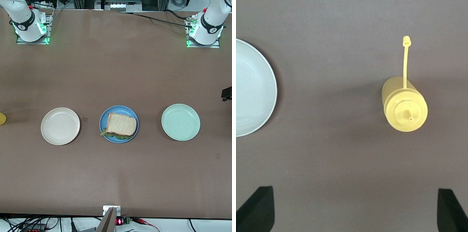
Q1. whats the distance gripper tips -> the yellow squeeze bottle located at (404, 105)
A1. 245 mm

